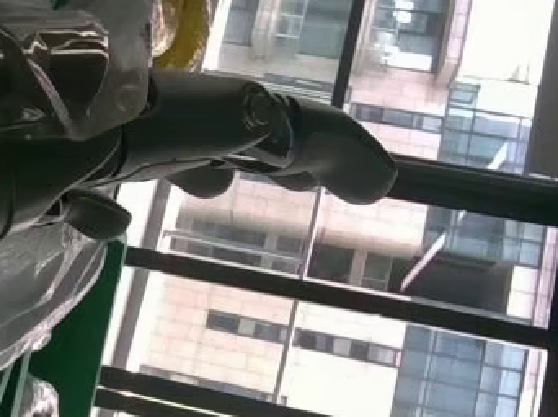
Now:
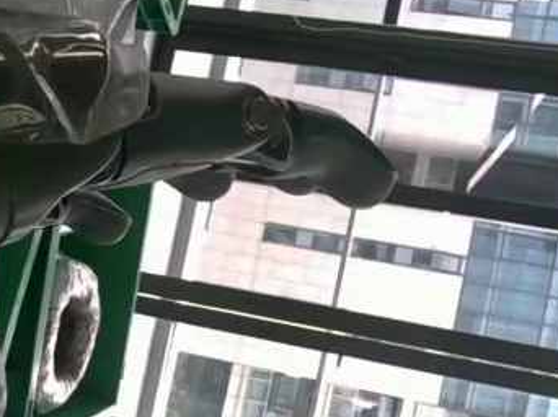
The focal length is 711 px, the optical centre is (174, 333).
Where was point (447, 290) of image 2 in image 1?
[384, 382]
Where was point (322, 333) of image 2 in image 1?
out of view
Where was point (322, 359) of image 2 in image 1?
out of view
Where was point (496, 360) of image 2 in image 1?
out of view
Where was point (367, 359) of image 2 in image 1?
out of view
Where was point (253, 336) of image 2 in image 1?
out of view
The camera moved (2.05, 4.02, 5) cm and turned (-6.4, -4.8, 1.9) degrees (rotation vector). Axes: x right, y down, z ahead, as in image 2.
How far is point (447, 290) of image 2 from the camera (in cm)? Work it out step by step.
Same point in image 1: (384, 382)
Lens distortion: small
With the camera's turn undone = (384, 382) rotated by (6.4, 4.8, -1.9) degrees = (451, 295)
Parallax in y = 295 - 290 = 5 px, too small to triangulate
Estimated depth ~ 262.3 cm
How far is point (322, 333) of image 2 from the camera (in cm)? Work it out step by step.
Same point in image 1: out of view, so can't triangulate
Estimated depth ~ 274.3 cm
